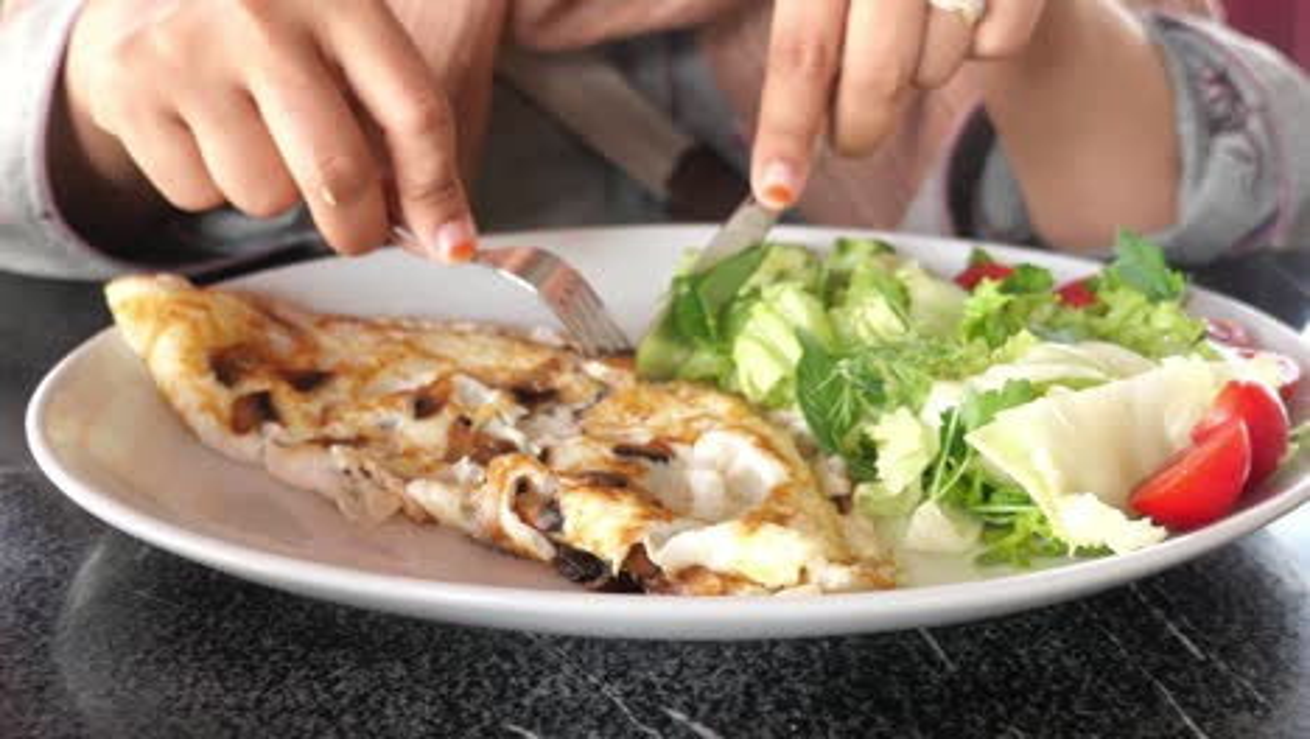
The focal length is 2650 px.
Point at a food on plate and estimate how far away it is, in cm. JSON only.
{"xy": [499, 440], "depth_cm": 59.2}
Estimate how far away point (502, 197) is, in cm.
92.1
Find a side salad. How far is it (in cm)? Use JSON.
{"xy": [992, 390], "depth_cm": 56.8}
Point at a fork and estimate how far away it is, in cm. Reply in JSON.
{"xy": [555, 292], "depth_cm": 66.3}
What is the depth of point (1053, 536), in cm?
54.2
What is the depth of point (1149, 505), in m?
0.546
